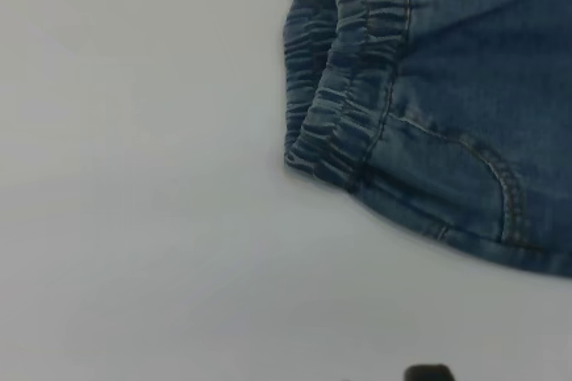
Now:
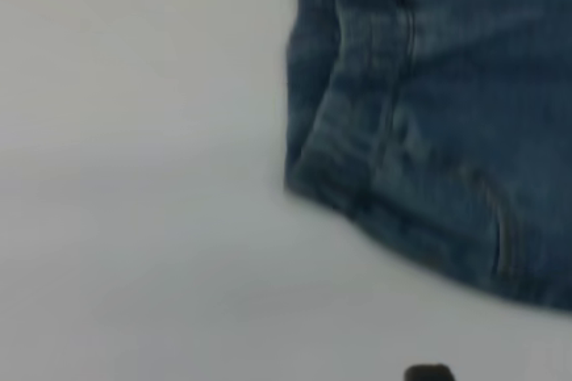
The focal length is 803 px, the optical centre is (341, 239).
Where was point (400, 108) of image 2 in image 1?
[399, 83]
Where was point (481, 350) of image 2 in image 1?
[488, 317]
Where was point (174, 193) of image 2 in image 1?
[175, 175]
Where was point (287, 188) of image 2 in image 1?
[287, 165]
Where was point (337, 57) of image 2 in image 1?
[334, 36]
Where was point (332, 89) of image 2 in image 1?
[330, 67]
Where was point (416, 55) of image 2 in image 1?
[413, 31]
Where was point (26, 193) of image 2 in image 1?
[30, 180]
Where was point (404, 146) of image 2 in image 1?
[404, 120]
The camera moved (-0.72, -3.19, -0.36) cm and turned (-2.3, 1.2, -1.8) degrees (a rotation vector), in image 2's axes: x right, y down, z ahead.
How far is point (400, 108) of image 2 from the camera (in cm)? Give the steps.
Match in image 1: (399, 83)
Lens distortion: small
With the camera's turn undone = (399, 83) rotated by (2.3, -1.2, 1.8) degrees = (388, 51)
Shift in y = 51 - 108 = -57 px
Pixels from centre = 51 - 239 = -188 px
Depth = (focal length * move down - pixels from centre * move ahead) / shift = (803 * (-3.19) - (-188) * (-0.36)) / (-57) = (-2561.57 - 67.68) / (-57) = -2629.25 / (-57) = 46.1 cm
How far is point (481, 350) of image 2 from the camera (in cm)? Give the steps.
Match in image 1: (488, 317)
Lens distortion: small
With the camera's turn undone = (488, 317) rotated by (2.3, -1.2, 1.8) degrees = (468, 289)
Shift in y = 289 - 350 = -61 px
Pixels from centre = 289 - 239 = 50 px
Depth = (focal length * move down - pixels from centre * move ahead) / shift = (803 * (-3.19) - 50 * (-0.36)) / (-61) = (-2561.57 - (-18)) / (-61) = -2543.57 / (-61) = 41.7 cm
